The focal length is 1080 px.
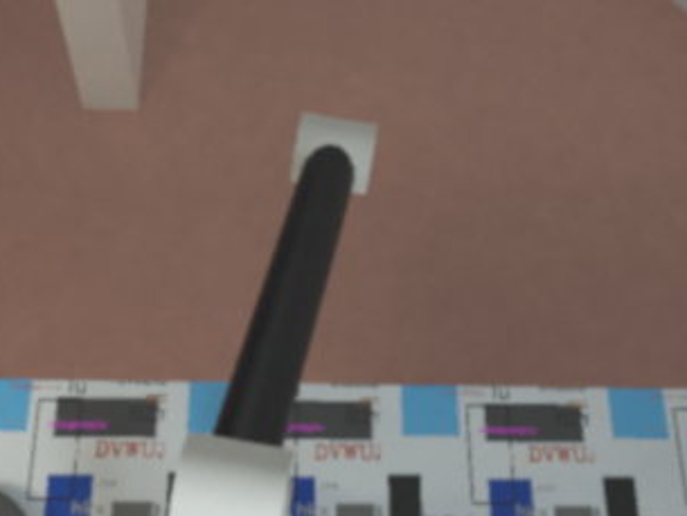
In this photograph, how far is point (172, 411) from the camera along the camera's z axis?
5.013 ft

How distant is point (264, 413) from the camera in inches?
35.80

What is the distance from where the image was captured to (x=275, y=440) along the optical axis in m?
0.904

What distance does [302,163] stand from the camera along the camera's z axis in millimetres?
1214

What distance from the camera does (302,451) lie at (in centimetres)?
151.7

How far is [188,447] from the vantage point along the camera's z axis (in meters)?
0.859

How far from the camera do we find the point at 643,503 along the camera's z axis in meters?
1.523
